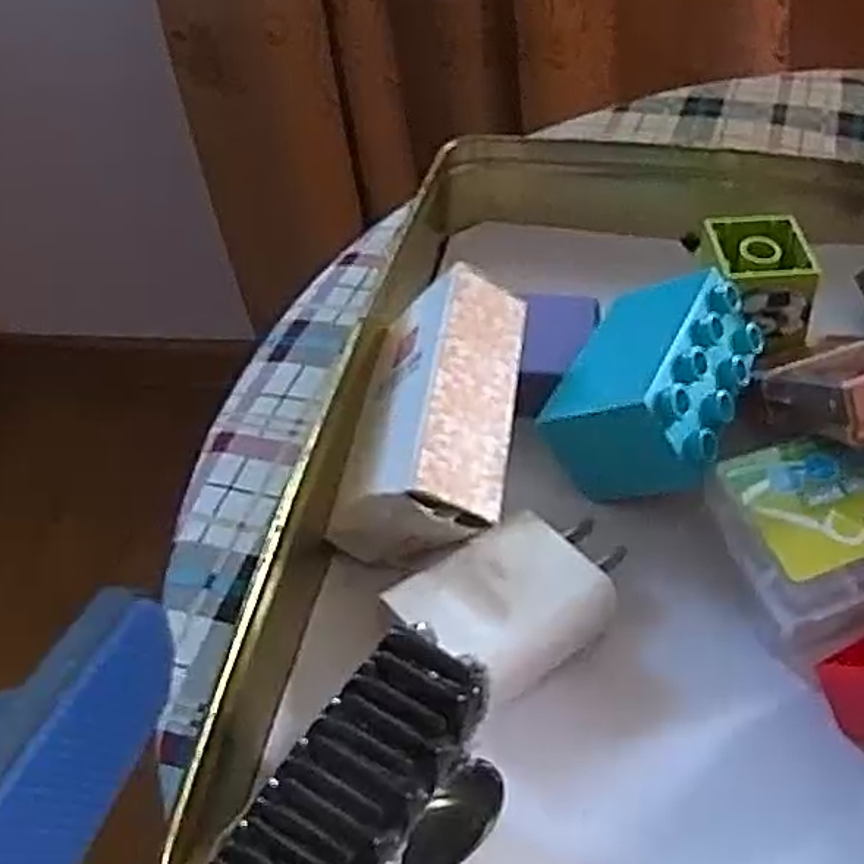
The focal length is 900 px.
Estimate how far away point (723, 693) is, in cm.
20.5
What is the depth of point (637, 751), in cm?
19.4
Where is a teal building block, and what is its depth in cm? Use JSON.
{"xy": [641, 404], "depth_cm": 22.3}
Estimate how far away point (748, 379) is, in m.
0.254
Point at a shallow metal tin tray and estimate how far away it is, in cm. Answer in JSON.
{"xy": [487, 179], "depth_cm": 34.3}
